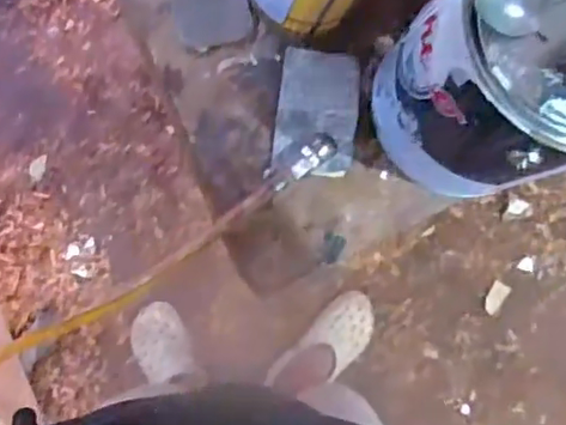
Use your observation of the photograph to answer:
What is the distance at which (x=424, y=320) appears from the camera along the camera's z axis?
133.1cm

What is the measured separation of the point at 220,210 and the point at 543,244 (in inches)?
38.71

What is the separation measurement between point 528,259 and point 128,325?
792mm

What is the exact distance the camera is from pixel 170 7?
1.943ft

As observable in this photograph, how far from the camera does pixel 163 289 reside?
4.185 ft

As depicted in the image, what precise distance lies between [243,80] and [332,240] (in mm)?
161

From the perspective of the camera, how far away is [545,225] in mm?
1387

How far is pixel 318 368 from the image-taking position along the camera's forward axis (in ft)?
4.175

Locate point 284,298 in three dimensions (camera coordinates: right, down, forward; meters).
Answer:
(-0.001, 0.157, 1.266)

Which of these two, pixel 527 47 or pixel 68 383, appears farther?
pixel 68 383

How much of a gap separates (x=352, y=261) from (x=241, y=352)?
28.3 centimetres

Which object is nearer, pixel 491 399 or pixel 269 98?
pixel 269 98

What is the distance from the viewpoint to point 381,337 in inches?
51.92

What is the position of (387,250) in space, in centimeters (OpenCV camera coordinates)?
(19.8, 7.1, 133.8)

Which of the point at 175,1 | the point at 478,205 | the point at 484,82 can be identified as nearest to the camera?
the point at 484,82

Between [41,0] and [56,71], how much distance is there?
5.61 inches

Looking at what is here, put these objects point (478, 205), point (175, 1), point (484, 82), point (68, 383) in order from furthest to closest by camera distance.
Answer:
point (478, 205)
point (68, 383)
point (175, 1)
point (484, 82)

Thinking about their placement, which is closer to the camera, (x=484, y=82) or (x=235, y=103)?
(x=484, y=82)

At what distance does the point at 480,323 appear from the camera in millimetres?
1357

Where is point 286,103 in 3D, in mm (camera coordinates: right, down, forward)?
(2, -97, 591)

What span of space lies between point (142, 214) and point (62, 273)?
0.187 m

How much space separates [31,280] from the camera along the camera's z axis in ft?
4.063

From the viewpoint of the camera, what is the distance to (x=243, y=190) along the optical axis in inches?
23.21
